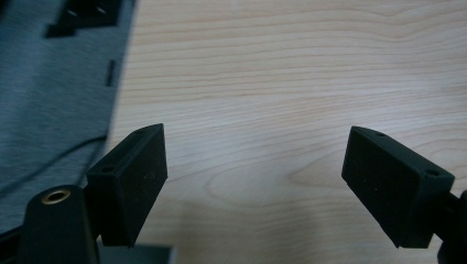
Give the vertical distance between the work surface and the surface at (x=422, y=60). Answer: 0 mm
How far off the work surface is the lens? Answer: 122 mm
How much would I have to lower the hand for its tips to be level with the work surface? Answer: 19 mm
